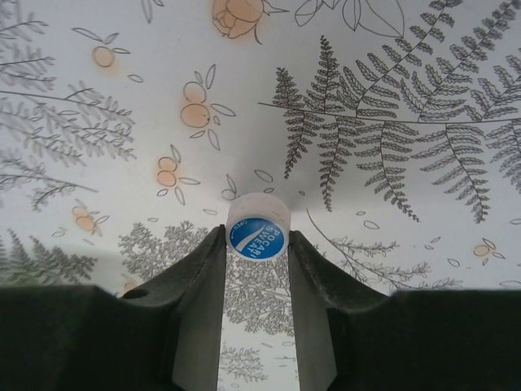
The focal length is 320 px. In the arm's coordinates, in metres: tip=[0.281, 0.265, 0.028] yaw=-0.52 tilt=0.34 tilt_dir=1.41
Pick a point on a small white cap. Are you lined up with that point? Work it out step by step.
Small white cap: pixel (258, 235)
Where the gripper would land: (258, 235)
Offset right in the image ≈ 0.001 m
Offset up in the image ≈ 0.008 m
Image right, in the arm's axes = (cos(yaw), sin(yaw)) = (cos(-0.52), sin(-0.52)) = (0.868, -0.497)
Image up, in the arm's axes = (-sin(yaw), cos(yaw)) = (0.497, 0.868)
Move = offset right × image right + offset up × image up = 0.001 × (0.868, -0.497) + 0.008 × (0.497, 0.868) = (0.005, 0.006) m
Goal = tip + move = (0.281, 0.265) + (0.005, 0.006) = (0.286, 0.271) m
Distance to move = √(0.005² + 0.006²) = 0.008 m
Lined up (within 0.02 m)? 0.008 < 0.02, so yes
